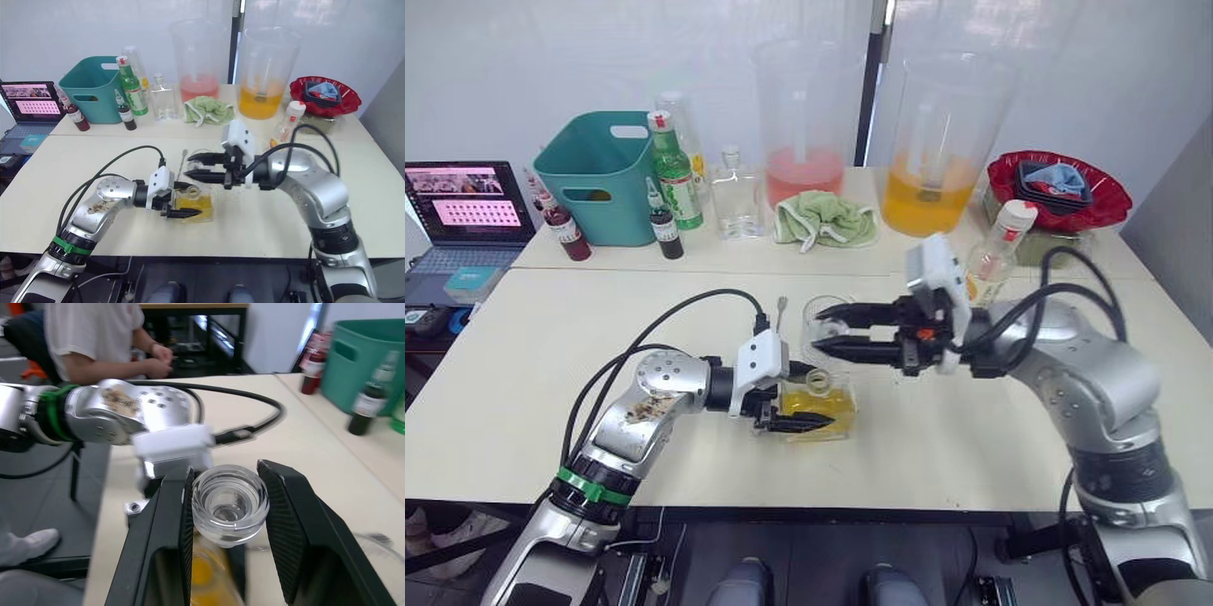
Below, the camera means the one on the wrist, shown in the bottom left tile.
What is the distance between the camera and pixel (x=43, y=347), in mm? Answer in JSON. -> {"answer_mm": 887}
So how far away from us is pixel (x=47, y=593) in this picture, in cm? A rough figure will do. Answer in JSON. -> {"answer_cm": 36}
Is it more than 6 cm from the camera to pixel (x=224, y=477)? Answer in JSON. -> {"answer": true}
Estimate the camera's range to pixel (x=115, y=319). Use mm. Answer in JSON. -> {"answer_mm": 838}
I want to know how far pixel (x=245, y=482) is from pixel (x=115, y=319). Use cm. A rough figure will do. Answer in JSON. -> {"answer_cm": 93}
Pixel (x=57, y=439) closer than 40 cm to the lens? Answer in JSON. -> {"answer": true}
